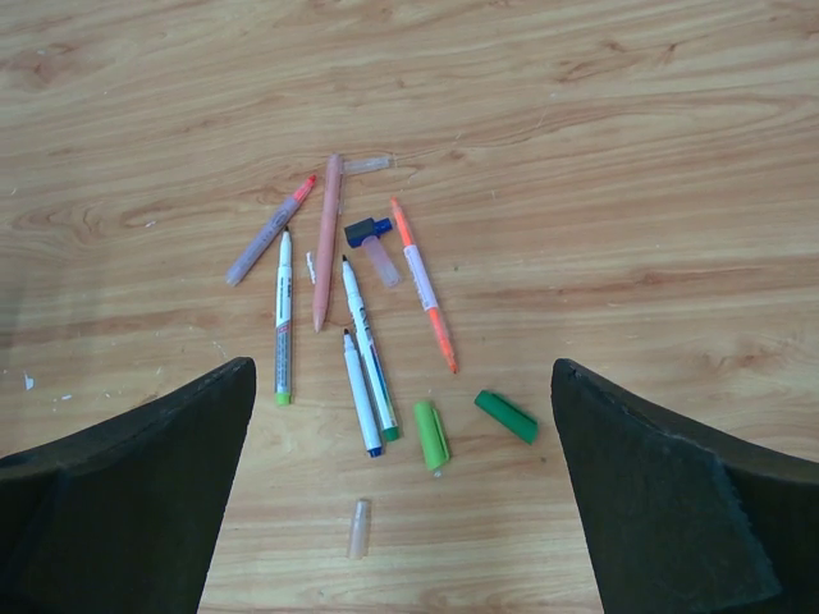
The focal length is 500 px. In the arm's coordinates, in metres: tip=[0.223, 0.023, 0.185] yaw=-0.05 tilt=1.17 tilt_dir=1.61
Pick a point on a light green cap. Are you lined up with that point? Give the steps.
Light green cap: at (431, 435)
Where the gripper would land, going straight down: (454, 414)
Gap right in the image ≈ -0.012 m
Gap up in the image ≈ -0.013 m
Image right, in the arm's axes = (cos(yaw), sin(yaw)) = (cos(-0.05), sin(-0.05)) = (0.999, -0.050)
Image up, in the arm's axes = (-sin(yaw), cos(yaw)) = (0.050, 0.999)
Move = gap right · image right + gap up · image up = -0.012 · (0.999, -0.050) + (-0.013) · (0.050, 0.999) = (-0.013, -0.012) m
Target = tip + move = (0.223, 0.023) + (-0.013, -0.012) = (0.210, 0.011) m
Distance to move = √((-0.013)² + (-0.012)²) = 0.018 m
Lined up (within 0.02 m)? 0.018 < 0.02, so yes
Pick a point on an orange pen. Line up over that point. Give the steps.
Orange pen: at (424, 284)
Where the gripper would land, going straight down: (454, 414)
Gap right in the image ≈ -0.016 m
Gap up in the image ≈ 0.086 m
Image right, in the arm's axes = (cos(yaw), sin(yaw)) = (cos(-0.05), sin(-0.05)) = (0.999, -0.050)
Image up, in the arm's axes = (-sin(yaw), cos(yaw)) = (0.050, 0.999)
Move = gap right · image right + gap up · image up = -0.016 · (0.999, -0.050) + 0.086 · (0.050, 0.999) = (-0.012, 0.087) m
Target = tip + move = (0.223, 0.023) + (-0.012, 0.087) = (0.211, 0.110) m
Distance to move = √((-0.012)² + 0.087²) = 0.088 m
Lined up before the move (within 0.02 m)? 0.088 ≥ 0.02, so no
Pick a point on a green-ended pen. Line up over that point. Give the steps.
Green-ended pen: at (366, 346)
Where the gripper would land, going straight down: (454, 414)
Gap right in the image ≈ -0.056 m
Gap up in the image ≈ 0.046 m
Image right, in the arm's axes = (cos(yaw), sin(yaw)) = (cos(-0.05), sin(-0.05)) = (0.999, -0.050)
Image up, in the arm's axes = (-sin(yaw), cos(yaw)) = (0.050, 0.999)
Move = gap right · image right + gap up · image up = -0.056 · (0.999, -0.050) + 0.046 · (0.050, 0.999) = (-0.054, 0.049) m
Target = tip + move = (0.223, 0.023) + (-0.054, 0.049) = (0.169, 0.072) m
Distance to move = √((-0.054)² + 0.049²) = 0.073 m
Lined up before the move (within 0.02 m)? 0.073 ≥ 0.02, so no
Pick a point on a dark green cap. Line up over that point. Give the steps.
Dark green cap: at (507, 416)
Where the gripper would land, going straight down: (454, 414)
Gap right in the image ≈ 0.034 m
Gap up in the image ≈ -0.001 m
Image right, in the arm's axes = (cos(yaw), sin(yaw)) = (cos(-0.05), sin(-0.05)) = (0.999, -0.050)
Image up, in the arm's axes = (-sin(yaw), cos(yaw)) = (0.050, 0.999)
Move = gap right · image right + gap up · image up = 0.034 · (0.999, -0.050) + (-0.001) · (0.050, 0.999) = (0.034, -0.003) m
Target = tip + move = (0.223, 0.023) + (0.034, -0.003) = (0.257, 0.020) m
Distance to move = √(0.034² + (-0.003)²) = 0.034 m
Lined up before the move (within 0.02 m)? 0.034 ≥ 0.02, so no
